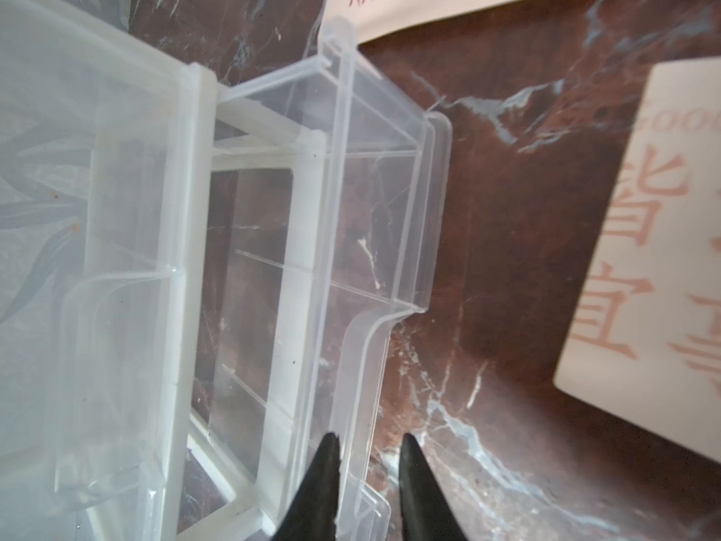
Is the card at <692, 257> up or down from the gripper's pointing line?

Move the gripper up.

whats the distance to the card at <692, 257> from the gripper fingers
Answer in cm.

Looks like 11 centimetres.

